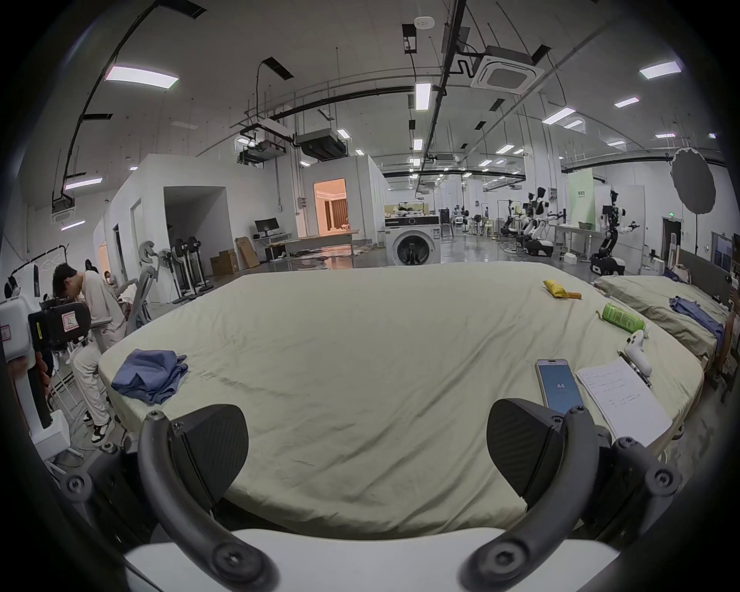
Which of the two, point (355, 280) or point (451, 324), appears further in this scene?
point (355, 280)

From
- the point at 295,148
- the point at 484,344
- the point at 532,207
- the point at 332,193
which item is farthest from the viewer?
the point at 332,193

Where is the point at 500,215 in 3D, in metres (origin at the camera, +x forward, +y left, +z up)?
(7.112, -5.025, 3.115)

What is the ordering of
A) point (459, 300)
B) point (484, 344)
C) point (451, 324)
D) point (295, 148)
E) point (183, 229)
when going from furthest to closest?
point (295, 148), point (183, 229), point (459, 300), point (451, 324), point (484, 344)

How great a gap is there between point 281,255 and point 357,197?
10.192 feet

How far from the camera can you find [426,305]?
0.658 meters

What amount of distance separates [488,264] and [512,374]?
87.3cm

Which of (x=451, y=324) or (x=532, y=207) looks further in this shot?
(x=532, y=207)

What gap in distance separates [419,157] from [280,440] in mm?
9717

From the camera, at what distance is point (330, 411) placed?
0.318 m

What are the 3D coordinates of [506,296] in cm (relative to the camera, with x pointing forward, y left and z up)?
(64.7, -45.7, 0.0)

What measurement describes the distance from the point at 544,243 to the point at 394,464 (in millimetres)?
5350

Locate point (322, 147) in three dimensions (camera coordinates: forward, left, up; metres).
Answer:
(5.307, 1.376, 4.316)

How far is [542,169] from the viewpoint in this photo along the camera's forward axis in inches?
183.65

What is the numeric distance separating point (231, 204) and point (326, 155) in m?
3.290

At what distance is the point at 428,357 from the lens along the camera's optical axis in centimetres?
42.5

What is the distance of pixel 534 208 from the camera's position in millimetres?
3923

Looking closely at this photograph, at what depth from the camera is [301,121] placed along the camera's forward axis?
552.0 centimetres

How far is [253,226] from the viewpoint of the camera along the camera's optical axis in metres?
5.663

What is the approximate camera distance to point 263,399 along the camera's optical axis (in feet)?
1.113

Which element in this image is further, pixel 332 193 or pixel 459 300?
pixel 332 193

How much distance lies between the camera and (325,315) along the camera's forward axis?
0.657 metres

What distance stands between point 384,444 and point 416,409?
0.079 meters
